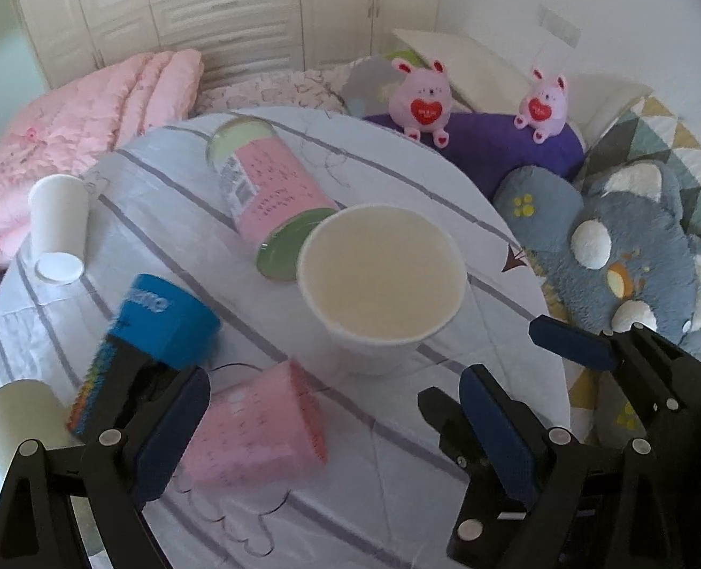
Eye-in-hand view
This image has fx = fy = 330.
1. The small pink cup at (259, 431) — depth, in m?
Roughly 0.129 meters.
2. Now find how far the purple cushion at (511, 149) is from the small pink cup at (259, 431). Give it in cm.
Around 68.7 centimeters, point to point.
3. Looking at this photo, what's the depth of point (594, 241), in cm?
Looks like 49.4 centimeters.
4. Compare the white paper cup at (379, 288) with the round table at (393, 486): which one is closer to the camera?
Should be the white paper cup.
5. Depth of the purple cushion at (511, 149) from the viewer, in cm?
58.9 centimeters, roughly.
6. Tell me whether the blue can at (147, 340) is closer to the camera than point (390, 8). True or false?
true
